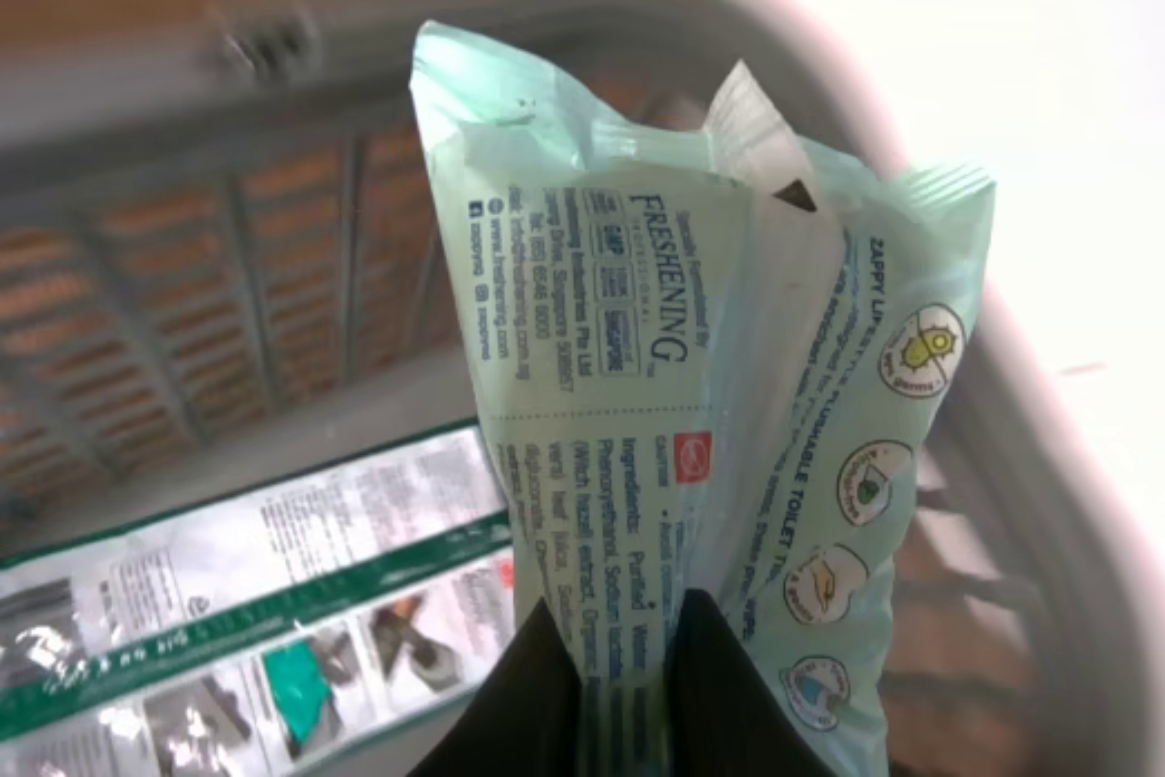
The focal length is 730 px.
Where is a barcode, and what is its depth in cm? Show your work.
Pixel: (34, 635)
Edge pixels: (22, 593), (46, 672)
Span in pixels = √((46 - 22)² + (672 - 593)²) = 83 px
Actual span ≈ 3.5 cm
Depth = focal length · actual span / span in pixels = 730 · 3.5 / 83 = 30.8 cm
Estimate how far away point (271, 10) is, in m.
0.173
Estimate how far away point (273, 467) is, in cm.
36.6
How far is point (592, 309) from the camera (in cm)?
9.0
